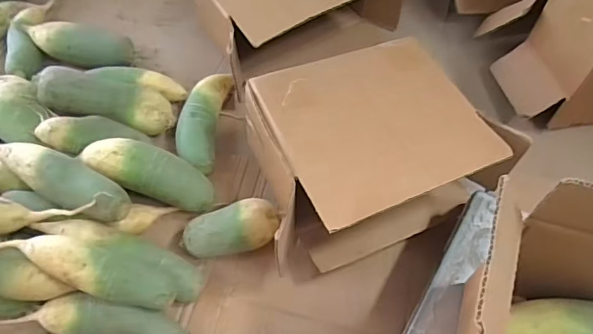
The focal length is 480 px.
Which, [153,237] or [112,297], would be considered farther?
[153,237]

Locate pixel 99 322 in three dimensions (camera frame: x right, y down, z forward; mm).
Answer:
(-233, 184, 563)

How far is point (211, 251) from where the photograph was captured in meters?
0.61

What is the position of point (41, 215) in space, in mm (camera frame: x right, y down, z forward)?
(-319, 61, 597)

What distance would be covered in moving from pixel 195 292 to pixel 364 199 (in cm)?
25.2

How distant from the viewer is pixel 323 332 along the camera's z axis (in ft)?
2.01

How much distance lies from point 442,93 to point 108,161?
0.45m

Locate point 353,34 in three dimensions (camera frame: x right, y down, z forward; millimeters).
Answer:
(106, -244, 877)

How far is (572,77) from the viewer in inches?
27.01

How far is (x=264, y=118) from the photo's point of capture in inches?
22.93

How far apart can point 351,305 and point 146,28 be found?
62.7 centimetres

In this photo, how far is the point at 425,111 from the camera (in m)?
0.61

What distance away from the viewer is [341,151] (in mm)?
573

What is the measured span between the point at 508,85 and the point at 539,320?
0.46 metres

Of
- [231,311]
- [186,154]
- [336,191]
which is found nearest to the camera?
[336,191]

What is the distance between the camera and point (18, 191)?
0.62m

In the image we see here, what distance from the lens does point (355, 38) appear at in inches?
34.69

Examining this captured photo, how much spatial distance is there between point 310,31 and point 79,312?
571mm

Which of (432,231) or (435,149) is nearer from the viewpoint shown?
(435,149)

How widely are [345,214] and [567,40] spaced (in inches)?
17.30

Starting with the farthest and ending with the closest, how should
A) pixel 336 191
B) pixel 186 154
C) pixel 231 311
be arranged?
pixel 186 154, pixel 231 311, pixel 336 191

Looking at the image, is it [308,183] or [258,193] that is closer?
[308,183]

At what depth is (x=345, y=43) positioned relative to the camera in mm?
880
